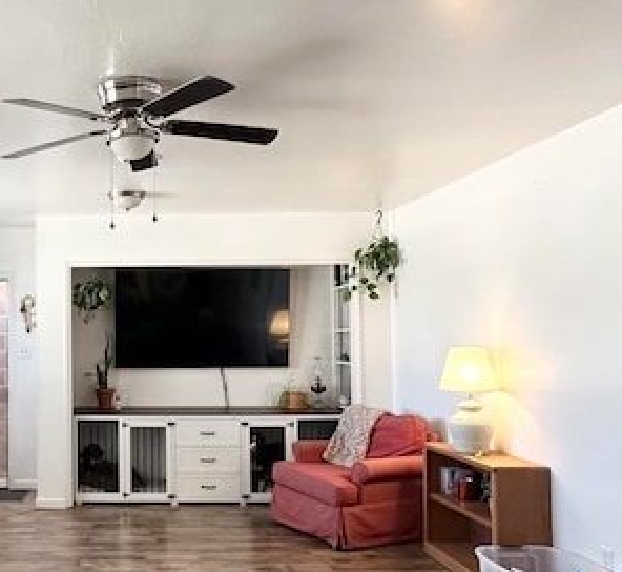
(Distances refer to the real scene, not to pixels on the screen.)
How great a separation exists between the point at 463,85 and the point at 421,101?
0.23 meters

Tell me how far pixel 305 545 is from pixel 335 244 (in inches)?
100

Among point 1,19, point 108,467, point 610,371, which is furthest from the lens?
point 108,467

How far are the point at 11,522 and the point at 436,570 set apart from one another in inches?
124

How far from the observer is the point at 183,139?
11.4 feet

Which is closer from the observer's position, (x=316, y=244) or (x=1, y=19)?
(x=1, y=19)

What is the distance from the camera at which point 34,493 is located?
5816 millimetres

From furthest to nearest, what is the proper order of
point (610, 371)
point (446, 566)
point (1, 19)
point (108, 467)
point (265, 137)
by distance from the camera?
point (108, 467)
point (446, 566)
point (610, 371)
point (265, 137)
point (1, 19)

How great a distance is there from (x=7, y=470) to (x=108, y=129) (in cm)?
462

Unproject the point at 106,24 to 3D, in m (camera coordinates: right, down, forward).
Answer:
(-0.68, -0.86, 2.13)

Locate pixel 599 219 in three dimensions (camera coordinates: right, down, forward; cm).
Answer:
(135, -31, 351)

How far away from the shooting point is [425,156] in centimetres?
417

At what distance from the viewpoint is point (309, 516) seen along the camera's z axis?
15.9ft

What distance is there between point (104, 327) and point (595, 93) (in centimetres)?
458

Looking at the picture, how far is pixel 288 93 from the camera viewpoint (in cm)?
292

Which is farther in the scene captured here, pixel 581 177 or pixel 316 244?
pixel 316 244

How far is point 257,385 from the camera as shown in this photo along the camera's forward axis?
20.9 ft

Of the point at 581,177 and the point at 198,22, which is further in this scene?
the point at 581,177

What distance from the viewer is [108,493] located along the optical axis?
5.58 m

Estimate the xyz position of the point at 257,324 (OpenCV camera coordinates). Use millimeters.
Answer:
(-545, 375, 6294)

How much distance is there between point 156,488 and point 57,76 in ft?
13.6

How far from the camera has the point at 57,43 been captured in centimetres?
223

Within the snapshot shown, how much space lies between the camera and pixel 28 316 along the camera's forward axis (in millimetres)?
6010
